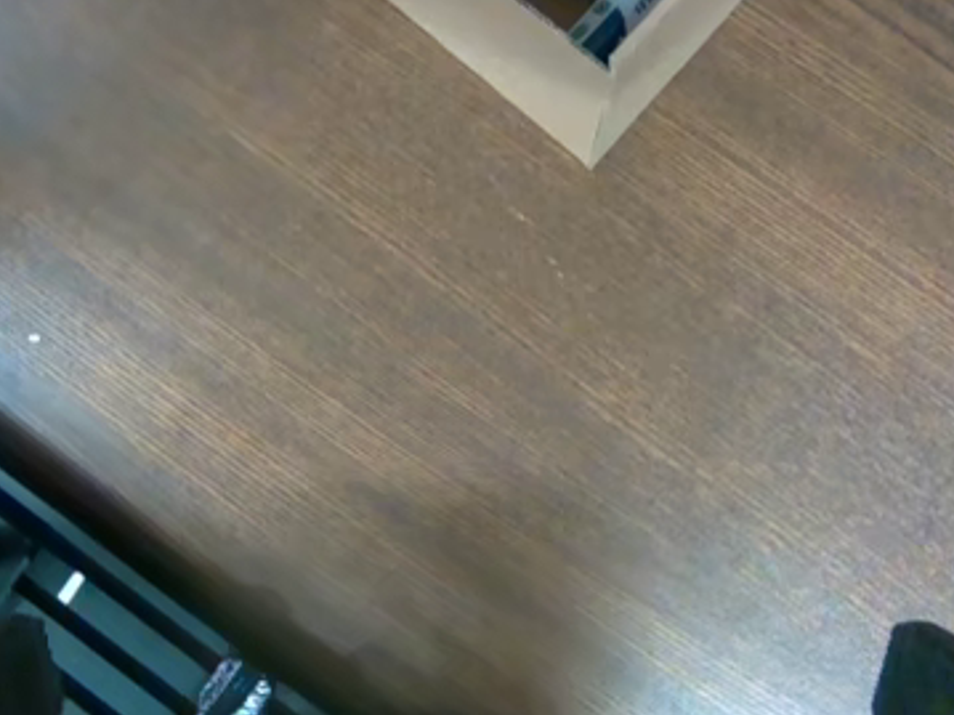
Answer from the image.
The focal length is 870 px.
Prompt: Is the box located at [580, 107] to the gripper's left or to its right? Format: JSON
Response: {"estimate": "right"}

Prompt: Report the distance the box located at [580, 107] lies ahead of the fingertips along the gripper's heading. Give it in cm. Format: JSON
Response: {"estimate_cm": 20.8}

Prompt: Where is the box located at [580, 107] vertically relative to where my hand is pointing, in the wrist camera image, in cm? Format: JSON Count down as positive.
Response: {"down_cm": -2.5}

